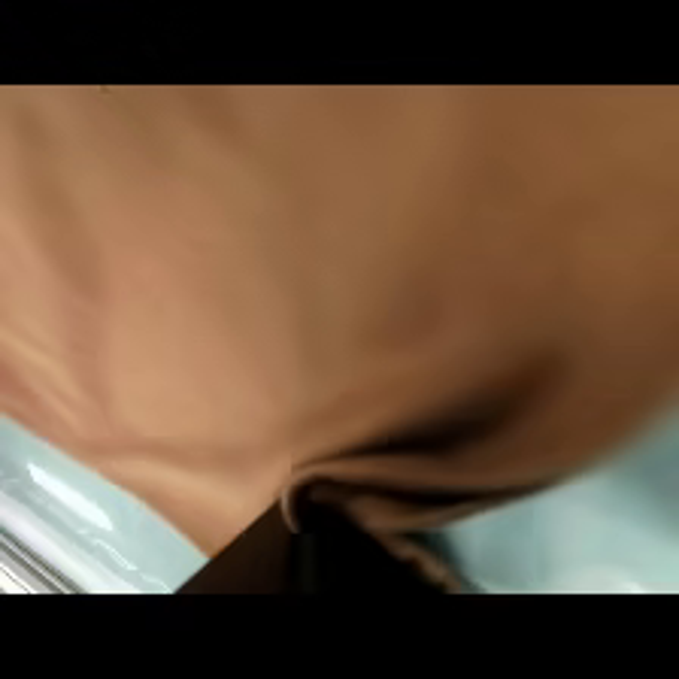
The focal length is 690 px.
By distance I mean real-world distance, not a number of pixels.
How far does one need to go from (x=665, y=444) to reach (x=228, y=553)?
88 millimetres

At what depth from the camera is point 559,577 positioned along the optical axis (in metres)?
0.158

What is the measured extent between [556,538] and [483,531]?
19 millimetres

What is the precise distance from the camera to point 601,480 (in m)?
0.136

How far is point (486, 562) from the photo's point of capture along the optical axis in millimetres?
172

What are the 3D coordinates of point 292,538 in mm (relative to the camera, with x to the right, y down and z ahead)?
(-1, 38, 163)

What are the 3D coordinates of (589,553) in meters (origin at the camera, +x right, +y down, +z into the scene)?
(0.063, 0.037, 0.148)

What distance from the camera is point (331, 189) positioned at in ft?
0.457

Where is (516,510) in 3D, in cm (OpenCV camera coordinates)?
(5.0, 3.0, 15.6)

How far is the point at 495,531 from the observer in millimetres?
164

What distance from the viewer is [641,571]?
0.464 feet

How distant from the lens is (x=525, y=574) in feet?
0.541

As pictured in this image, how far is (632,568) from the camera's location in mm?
143

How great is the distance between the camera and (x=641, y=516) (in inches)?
5.29
